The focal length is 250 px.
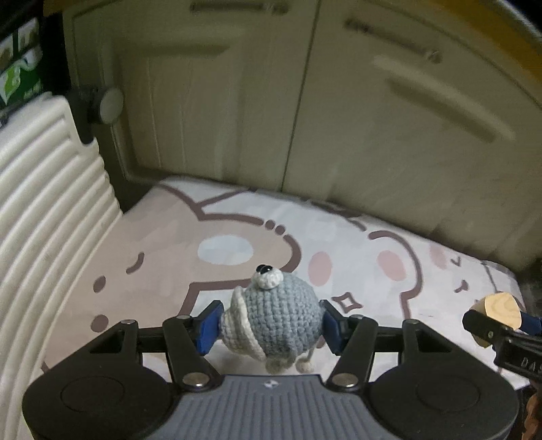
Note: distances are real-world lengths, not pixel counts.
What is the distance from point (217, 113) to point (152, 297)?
233 mm

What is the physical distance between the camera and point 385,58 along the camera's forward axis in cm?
18.6

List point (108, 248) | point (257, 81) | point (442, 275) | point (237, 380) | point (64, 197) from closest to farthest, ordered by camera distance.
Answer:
point (237, 380) < point (64, 197) < point (257, 81) < point (108, 248) < point (442, 275)

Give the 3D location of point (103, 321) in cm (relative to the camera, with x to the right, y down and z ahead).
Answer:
(-17.7, 7.8, 21.8)

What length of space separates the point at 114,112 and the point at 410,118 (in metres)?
0.350

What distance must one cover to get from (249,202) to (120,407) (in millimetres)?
312

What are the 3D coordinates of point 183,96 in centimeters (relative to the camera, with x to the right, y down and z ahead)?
(-11.1, -19.3, 26.8)

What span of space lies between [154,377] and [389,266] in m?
0.310

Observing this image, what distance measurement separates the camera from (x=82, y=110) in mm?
183

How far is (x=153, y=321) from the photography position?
227mm

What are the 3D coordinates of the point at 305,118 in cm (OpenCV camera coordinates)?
(4.2, -15.2, 26.9)

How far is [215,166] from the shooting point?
35.2 centimetres

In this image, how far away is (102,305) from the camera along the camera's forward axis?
0.229 metres

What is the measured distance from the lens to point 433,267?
1.041 feet

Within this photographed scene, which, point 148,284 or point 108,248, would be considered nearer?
point 148,284

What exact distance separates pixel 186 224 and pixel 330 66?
10.05 inches

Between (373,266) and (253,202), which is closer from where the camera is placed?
(373,266)

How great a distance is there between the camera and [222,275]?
27.1 centimetres

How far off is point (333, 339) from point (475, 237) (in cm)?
39.6

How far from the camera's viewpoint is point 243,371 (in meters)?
0.210

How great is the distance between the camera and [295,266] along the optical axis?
289mm

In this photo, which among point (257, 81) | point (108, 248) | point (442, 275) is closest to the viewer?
point (257, 81)
